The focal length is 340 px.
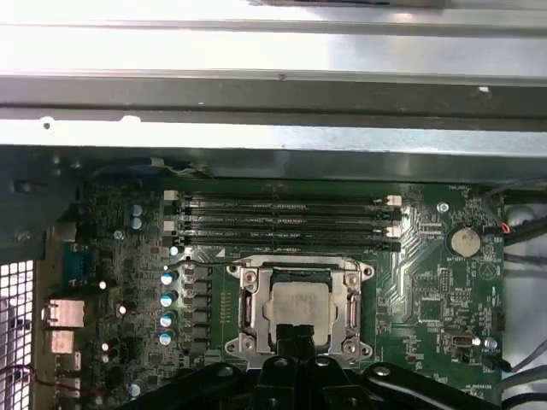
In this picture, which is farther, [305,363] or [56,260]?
[56,260]

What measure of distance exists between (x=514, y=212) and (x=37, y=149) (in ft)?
1.012

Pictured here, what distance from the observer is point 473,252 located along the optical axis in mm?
230

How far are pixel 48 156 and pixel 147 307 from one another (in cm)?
12.2

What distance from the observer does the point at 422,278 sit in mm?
236

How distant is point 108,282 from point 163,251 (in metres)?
0.042

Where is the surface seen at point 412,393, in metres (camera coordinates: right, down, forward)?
(0.040, 0.053, 0.096)

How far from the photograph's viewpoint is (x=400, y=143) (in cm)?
9.0

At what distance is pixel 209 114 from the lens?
9.0cm

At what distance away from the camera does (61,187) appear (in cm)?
18.3

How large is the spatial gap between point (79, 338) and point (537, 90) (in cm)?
26.0

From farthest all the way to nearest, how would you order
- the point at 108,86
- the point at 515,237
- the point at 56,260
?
the point at 515,237 → the point at 56,260 → the point at 108,86

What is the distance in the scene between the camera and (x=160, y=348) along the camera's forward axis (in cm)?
23.7

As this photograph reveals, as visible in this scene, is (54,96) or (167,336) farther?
(167,336)

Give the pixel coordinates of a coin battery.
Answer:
[463, 241]

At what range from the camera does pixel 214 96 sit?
89 mm

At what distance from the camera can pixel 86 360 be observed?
0.230m

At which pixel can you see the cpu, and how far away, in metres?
(299, 307), 0.229 metres

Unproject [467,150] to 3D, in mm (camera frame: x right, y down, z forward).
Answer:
(52, -15, 90)
